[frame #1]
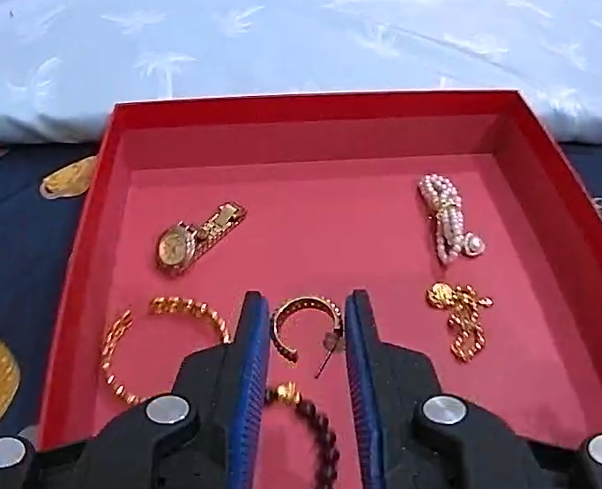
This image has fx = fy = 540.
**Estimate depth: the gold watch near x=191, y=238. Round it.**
The estimated depth of the gold watch near x=191, y=238 from the camera is 0.26 meters.

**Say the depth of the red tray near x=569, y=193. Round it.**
The range from the camera to the red tray near x=569, y=193 is 0.26 meters.

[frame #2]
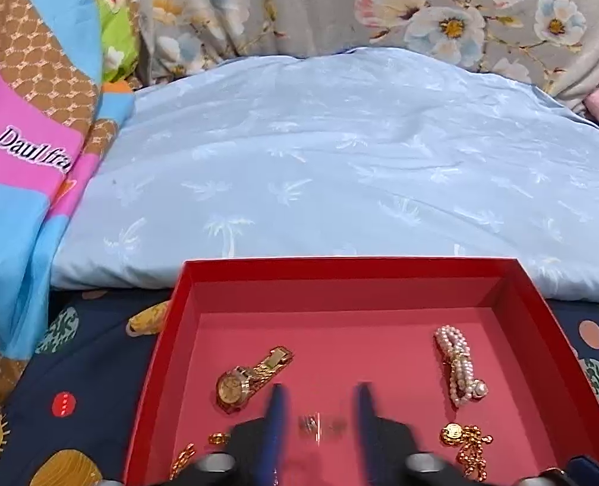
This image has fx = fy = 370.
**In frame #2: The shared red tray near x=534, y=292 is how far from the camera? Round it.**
The estimated depth of the shared red tray near x=534, y=292 from the camera is 0.21 meters.

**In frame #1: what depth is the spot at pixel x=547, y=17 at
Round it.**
The depth of the spot at pixel x=547, y=17 is 0.41 meters.

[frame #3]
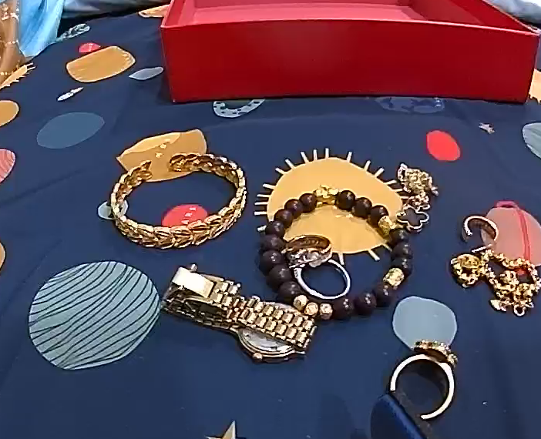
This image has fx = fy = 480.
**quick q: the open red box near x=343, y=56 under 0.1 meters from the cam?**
nope

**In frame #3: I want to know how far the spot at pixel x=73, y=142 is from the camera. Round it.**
Looking through the camera, the spot at pixel x=73, y=142 is about 0.25 meters away.

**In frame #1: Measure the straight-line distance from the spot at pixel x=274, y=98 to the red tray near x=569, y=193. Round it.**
The Euclidean distance from the spot at pixel x=274, y=98 to the red tray near x=569, y=193 measures 0.17 meters.

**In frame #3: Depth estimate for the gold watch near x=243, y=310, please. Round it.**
The gold watch near x=243, y=310 is at a depth of 0.15 meters.

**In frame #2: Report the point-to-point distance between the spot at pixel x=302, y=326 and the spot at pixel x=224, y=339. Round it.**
The Euclidean distance from the spot at pixel x=302, y=326 to the spot at pixel x=224, y=339 measures 0.05 meters.

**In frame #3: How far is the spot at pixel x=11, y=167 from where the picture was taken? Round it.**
Along the camera's viewing axis, the spot at pixel x=11, y=167 is 0.23 meters out.

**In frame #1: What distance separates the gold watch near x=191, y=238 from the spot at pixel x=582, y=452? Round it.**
The distance from the gold watch near x=191, y=238 to the spot at pixel x=582, y=452 is 0.22 meters.

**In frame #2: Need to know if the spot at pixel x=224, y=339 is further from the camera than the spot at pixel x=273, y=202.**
nope

